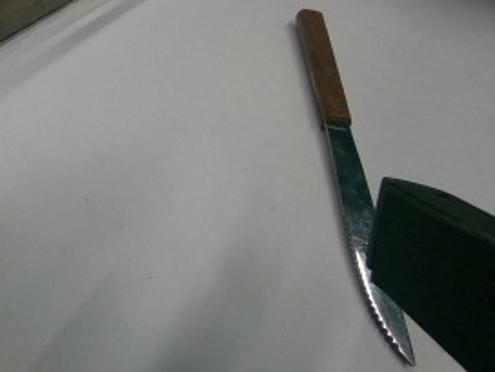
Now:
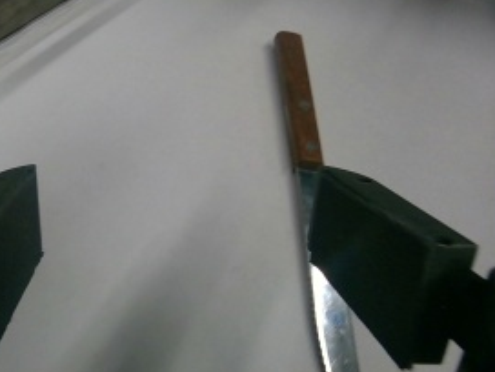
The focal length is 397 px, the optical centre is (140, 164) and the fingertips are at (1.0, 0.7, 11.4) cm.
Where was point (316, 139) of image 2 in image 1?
[343, 98]
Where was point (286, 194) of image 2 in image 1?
[316, 147]
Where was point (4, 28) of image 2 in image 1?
[46, 7]
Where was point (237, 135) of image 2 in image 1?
[266, 99]
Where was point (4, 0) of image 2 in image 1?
out of view
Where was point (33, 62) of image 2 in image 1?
[73, 38]
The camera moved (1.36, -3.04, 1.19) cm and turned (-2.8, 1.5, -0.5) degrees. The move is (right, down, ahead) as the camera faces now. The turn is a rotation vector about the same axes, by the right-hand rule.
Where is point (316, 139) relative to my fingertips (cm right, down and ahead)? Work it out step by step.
Same point in image 1: (343, 98)
Lens distortion: small
With the camera's turn undone = (343, 98) rotated by (2.8, -1.5, 0.5) degrees = (332, 81)
Shift in y = 81 − 139 = -58 px
Pixels from centre = 81 − 164 = -83 px
Depth = (focal length × move down − pixels from centre × move ahead) ÷ shift = (397 × (-3.04) − (-83) × 1.19) ÷ (-58) = (-1206.88 − (-98.77)) ÷ (-58) = -1108.11 ÷ (-58) = 19.1 cm
Right of the camera = (x − centre x) × depth ÷ focal length = (316 − 140) × 19.1 ÷ 397 = 8.5 cm
Down from the camera = (y − centre y) × depth ÷ focal length = (139 − 164) × 19.1 ÷ 397 = -1.2 cm
From the fingertips = (right, down, depth) − fingertips = (8.5, -1.2, 19.1) − (1.0, 0.7, 11.4) = (7.5, -1.9, 7.7) cm
Would the fingertips close on that exact spot? no
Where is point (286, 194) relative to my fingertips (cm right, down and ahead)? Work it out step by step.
Same point in image 1: (316, 147)
Lens distortion: small
With the camera's turn undone = (316, 147) rotated by (2.8, -1.5, 0.5) degrees = (304, 129)
Shift in y = 129 − 194 = -65 px
Pixels from centre = 129 − 164 = -35 px
Depth = (focal length × move down − pixels from centre × move ahead) ÷ shift = (397 × (-3.04) − (-35) × 1.19) ÷ (-65) = (-1206.88 − (-41.65)) ÷ (-65) = -1165.23 ÷ (-65) = 17.9 cm
Right of the camera = (x − centre x) × depth ÷ focal length = (286 − 140) × 17.9 ÷ 397 = 6.6 cm
Down from the camera = (y − centre y) × depth ÷ focal length = (194 − 164) × 17.9 ÷ 397 = 1.4 cm
From the fingertips = (right, down, depth) − fingertips = (6.6, 1.4, 17.9) − (1.0, 0.7, 11.4) = (5.6, 0.7, 6.5) cm
Would the fingertips close on that exact spot? no
